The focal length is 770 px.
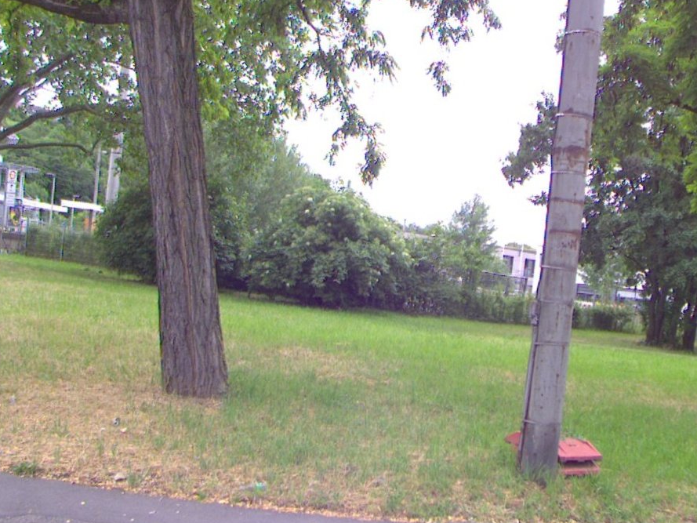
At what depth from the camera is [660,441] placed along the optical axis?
738 cm

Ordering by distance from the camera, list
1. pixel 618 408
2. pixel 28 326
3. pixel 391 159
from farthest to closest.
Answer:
pixel 391 159
pixel 28 326
pixel 618 408

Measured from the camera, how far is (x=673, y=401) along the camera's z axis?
11203 mm

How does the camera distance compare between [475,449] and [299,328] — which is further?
[299,328]

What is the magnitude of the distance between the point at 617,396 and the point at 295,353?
4707 mm

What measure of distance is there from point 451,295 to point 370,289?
119 inches

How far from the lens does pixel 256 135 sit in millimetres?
25586

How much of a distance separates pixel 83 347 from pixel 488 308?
23.6 meters

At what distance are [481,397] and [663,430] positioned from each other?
2.16 metres

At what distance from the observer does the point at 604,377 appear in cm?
1322

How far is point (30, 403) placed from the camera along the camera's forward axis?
6.49 meters

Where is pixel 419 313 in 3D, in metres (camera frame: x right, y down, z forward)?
(2.62, 1.83, 28.02)

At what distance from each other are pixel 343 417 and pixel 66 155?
2746cm

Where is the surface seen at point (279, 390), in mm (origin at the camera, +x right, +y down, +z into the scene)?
(-698, 1261, 7865)

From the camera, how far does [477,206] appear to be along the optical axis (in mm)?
72117

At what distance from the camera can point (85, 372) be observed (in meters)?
7.89

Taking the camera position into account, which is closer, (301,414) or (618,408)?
(301,414)

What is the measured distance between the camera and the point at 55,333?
1024 cm

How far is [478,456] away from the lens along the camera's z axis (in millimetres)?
6125

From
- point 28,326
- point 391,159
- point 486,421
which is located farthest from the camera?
point 391,159

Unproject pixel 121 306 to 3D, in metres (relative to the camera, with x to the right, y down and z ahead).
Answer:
(-4.47, 0.88, 15.58)

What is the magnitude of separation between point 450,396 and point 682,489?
137 inches

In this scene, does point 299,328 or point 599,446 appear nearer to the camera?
point 599,446
